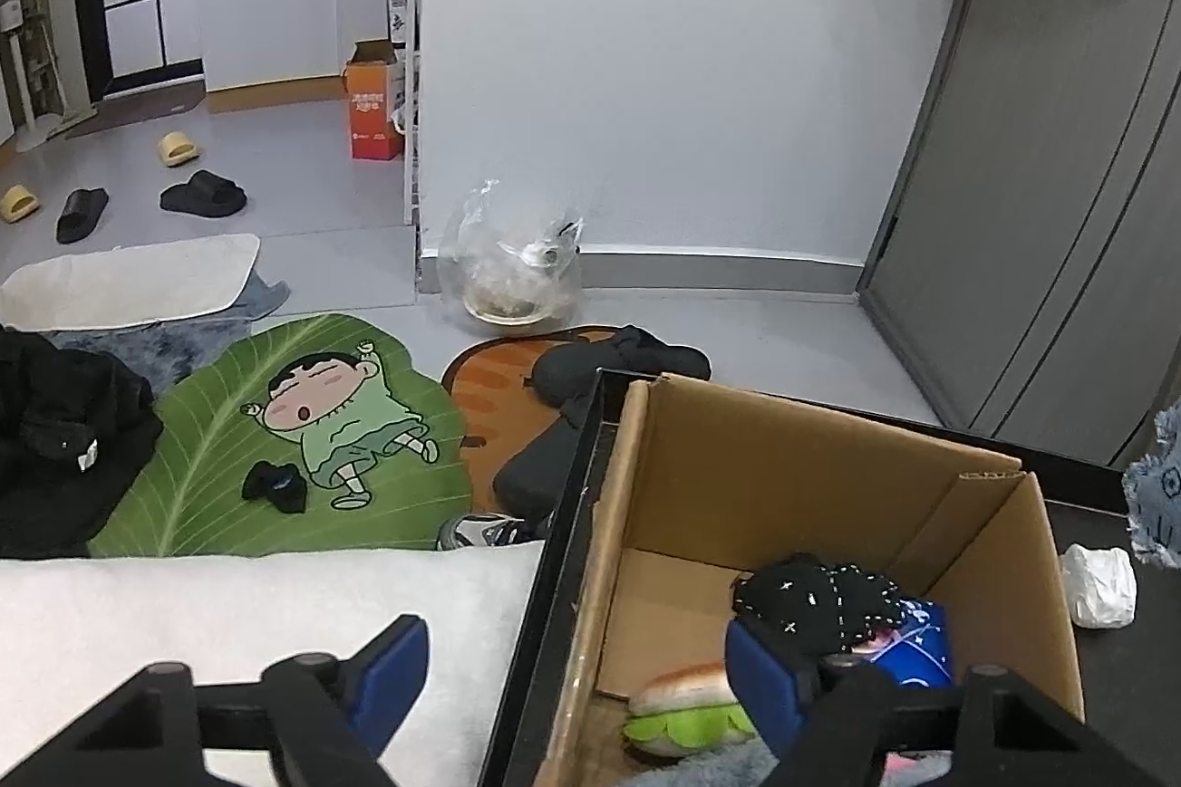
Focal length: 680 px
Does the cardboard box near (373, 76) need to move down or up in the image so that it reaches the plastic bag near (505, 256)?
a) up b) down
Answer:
b)
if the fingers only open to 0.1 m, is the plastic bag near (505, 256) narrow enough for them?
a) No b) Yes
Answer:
a)
